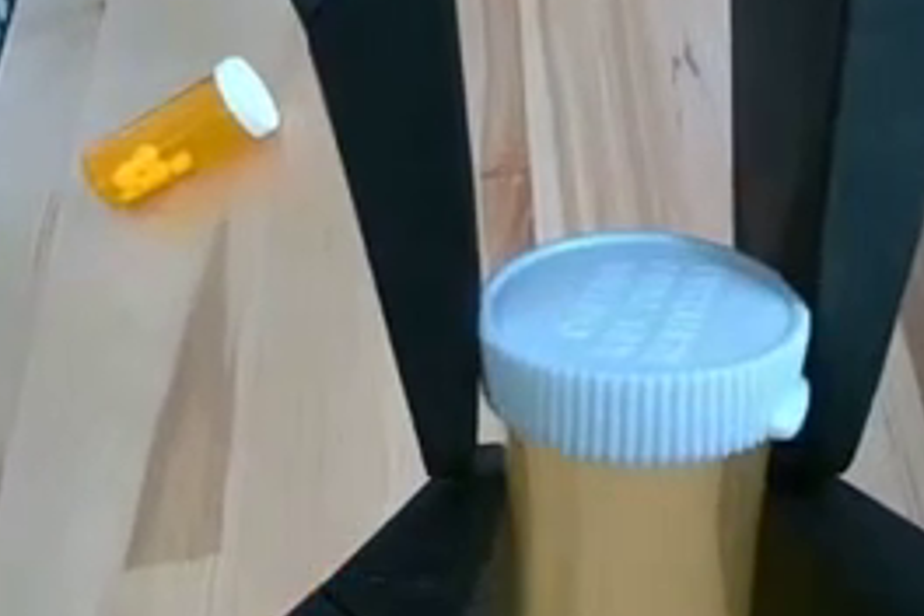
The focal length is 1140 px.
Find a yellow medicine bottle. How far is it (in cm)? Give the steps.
Pixel: (211, 120)
Endpoints: (100, 192), (265, 87)
Apparent span = √((265 − 100)² + (192 − 87)²) = 196 px
True span ≈ 6.6 cm
Depth = focal length × true span / apparent span = 1140 × 6.6 / 196 = 38.4 cm
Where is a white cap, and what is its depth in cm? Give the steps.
Pixel: (638, 323)
Endpoints: (484, 348), (806, 348)
Apparent span = 806 − 484 = 322 px
True span ≈ 2.6 cm
Depth = focal length × true span / apparent span = 1140 × 2.6 / 322 = 9.2 cm
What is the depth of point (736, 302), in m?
0.096
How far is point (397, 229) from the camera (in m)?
0.097
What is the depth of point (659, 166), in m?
0.310
